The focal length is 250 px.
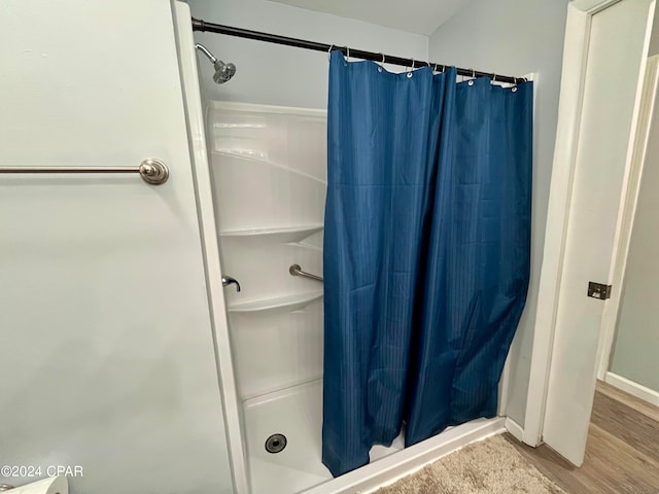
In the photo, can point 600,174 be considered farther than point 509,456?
No

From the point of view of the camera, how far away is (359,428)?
3.75ft

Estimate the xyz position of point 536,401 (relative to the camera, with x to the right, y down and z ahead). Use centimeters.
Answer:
(107, 80, 132)

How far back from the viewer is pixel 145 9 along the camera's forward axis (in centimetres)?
64

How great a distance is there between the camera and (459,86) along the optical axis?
1.10 m

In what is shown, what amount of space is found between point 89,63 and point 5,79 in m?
0.17

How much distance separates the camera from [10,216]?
2.03 feet

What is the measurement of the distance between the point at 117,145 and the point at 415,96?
3.33ft

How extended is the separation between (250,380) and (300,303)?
0.59m

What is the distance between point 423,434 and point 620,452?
1.02 metres

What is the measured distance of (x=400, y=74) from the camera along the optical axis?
0.99 m

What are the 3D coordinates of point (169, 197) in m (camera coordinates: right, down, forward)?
(-0.46, -0.14, 0.74)

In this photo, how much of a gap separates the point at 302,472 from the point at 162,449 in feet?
2.41

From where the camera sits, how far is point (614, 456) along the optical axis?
1305mm

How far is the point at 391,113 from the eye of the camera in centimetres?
101

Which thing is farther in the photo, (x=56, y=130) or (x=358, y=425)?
(x=358, y=425)

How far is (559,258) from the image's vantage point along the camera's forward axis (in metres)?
1.18

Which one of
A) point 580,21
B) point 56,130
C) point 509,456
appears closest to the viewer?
point 56,130

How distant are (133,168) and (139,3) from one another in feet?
1.33

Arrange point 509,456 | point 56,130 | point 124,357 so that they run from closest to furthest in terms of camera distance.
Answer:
point 56,130 → point 124,357 → point 509,456

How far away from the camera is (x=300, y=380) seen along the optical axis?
1.72 meters

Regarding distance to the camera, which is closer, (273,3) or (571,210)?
(571,210)

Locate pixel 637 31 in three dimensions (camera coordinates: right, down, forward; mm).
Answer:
(1097, -767, 905)
